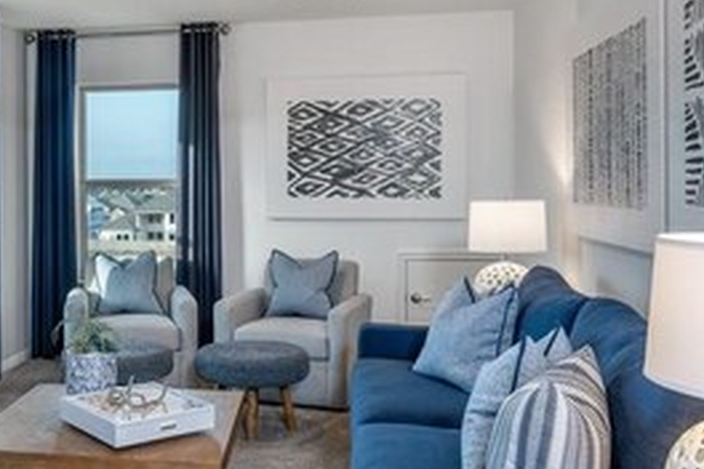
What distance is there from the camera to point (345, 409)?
514 cm

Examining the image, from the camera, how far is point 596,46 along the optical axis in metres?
4.01

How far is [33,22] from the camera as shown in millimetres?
5762

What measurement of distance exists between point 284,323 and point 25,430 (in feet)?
8.01

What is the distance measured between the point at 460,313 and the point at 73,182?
329 cm

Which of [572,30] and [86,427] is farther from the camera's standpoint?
[572,30]

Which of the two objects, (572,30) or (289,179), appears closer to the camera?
(572,30)

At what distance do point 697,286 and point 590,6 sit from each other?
2.74 meters

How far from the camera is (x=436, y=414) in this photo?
3.43m

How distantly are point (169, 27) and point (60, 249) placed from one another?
5.63 ft

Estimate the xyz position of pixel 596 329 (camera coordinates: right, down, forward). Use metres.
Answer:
(0.72, 0.29, 3.03)

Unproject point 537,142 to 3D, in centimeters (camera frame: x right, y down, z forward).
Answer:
(100, -52, 549)

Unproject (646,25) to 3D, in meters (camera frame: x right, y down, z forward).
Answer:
(0.95, -0.70, 3.34)

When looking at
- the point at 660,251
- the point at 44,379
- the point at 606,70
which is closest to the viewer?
the point at 660,251

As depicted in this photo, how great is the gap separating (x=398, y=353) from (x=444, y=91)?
238cm

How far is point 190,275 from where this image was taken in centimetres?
613

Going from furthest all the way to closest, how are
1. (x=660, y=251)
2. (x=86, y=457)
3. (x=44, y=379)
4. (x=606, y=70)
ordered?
1. (x=44, y=379)
2. (x=606, y=70)
3. (x=86, y=457)
4. (x=660, y=251)

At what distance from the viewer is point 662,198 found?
126 inches

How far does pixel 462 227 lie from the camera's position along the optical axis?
6345mm

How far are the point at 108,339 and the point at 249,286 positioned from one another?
9.93 feet

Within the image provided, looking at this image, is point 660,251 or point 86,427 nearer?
point 660,251

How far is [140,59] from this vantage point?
20.4ft

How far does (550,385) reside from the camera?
2.28m
